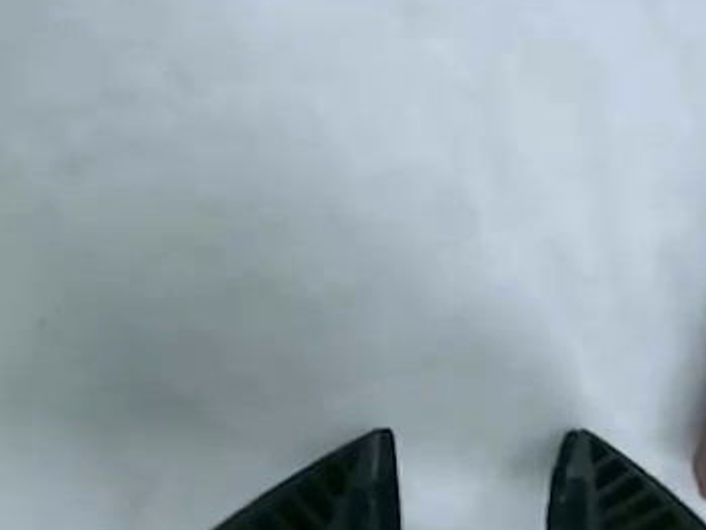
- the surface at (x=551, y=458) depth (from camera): 4.7 inches
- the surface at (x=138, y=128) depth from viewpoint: 4.3 inches
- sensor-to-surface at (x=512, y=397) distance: 4.6 inches
